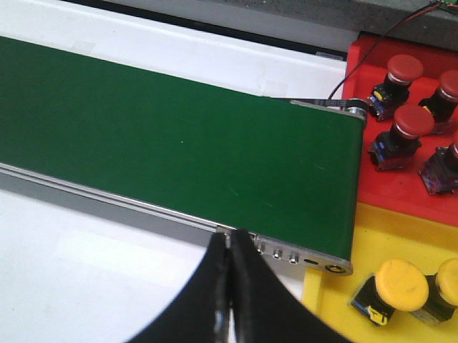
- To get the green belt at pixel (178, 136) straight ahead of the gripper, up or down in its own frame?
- Down.
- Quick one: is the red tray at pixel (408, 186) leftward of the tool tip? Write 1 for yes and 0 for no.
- 0
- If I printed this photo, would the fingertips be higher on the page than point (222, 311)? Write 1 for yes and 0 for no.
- 1.
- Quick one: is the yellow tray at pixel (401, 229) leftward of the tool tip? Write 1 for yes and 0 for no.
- 0
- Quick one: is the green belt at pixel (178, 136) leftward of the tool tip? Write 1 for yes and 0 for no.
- 1
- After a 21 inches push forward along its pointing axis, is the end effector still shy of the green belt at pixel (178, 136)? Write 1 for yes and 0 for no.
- 0
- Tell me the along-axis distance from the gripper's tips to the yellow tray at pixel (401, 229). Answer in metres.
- Approx. 0.213 metres.
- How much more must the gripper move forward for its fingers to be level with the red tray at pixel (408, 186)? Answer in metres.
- Approx. 0.263 metres.
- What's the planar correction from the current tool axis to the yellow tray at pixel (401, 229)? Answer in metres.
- 0.170 metres to the right, 0.115 metres down.
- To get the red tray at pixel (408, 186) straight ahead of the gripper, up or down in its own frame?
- Down.
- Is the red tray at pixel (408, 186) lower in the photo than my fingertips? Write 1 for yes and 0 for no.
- 0.
